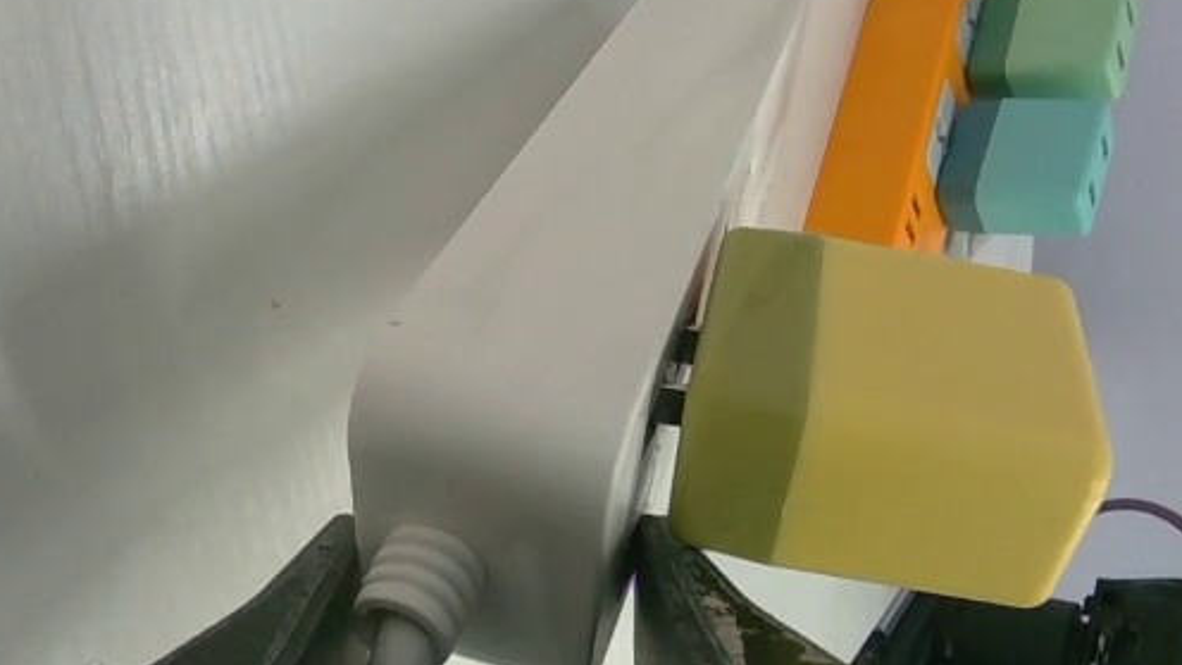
Q: If a portrait-mode effect kept the foreground crisp and blurred the background, which of the yellow plug at (897, 449) or the teal plug at (1030, 141) would end up sharper?
A) the yellow plug B) the teal plug
A: A)
Q: Which side of the photo, bottom or top, should a crop start from so that the teal plug at (1030, 141) disappears before the yellow plug at (897, 449)?
A) bottom B) top
A: B)
Q: Of right or left, which half of the picture contains the teal plug at (1030, 141)?
A) left B) right
A: B)
Q: Scanning the photo from top to bottom, which of the teal plug at (1030, 141) or the yellow plug at (897, 449) would you reach first?
A) the yellow plug B) the teal plug
A: B)
Q: If the lens is focused on the teal plug at (1030, 141), should I tell the photographer to turn the focus nearer or farther to sharpen the yellow plug at (897, 449)?
A) farther B) nearer
A: B)
